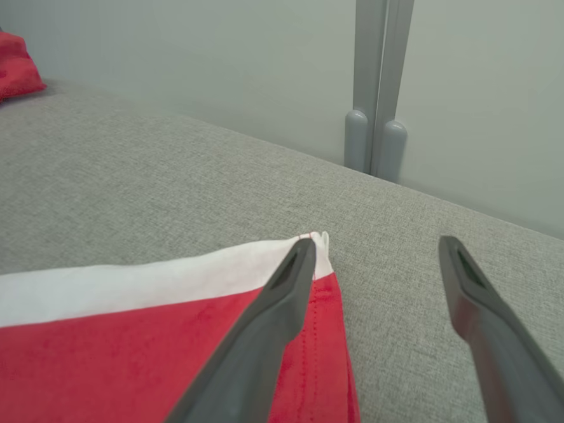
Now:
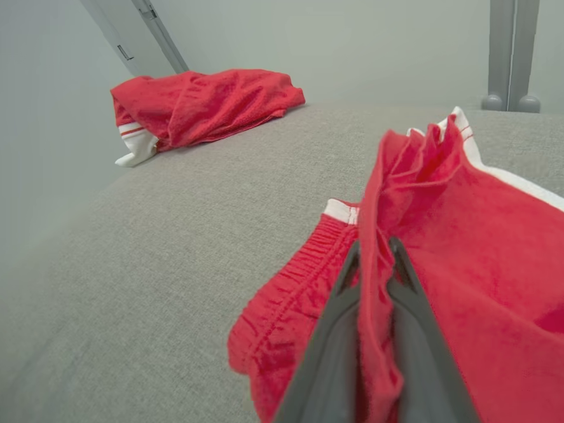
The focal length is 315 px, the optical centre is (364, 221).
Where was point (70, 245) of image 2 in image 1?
out of view
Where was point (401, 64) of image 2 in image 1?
[252, 46]
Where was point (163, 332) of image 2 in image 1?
out of view
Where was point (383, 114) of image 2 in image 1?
[132, 145]
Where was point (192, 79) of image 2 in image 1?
out of view
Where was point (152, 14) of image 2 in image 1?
out of view
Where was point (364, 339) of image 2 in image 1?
moved
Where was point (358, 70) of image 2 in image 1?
[199, 39]
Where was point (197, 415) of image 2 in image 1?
out of view
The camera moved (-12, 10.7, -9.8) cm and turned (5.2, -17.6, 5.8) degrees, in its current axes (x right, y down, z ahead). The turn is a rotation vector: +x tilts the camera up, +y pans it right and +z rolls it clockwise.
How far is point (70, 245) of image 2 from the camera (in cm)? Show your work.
Match in image 1: out of view, so can't triangulate
Depth ~ 33.9 cm
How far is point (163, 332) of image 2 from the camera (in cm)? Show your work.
Match in image 1: out of view, so can't triangulate
Depth ~ 21.8 cm
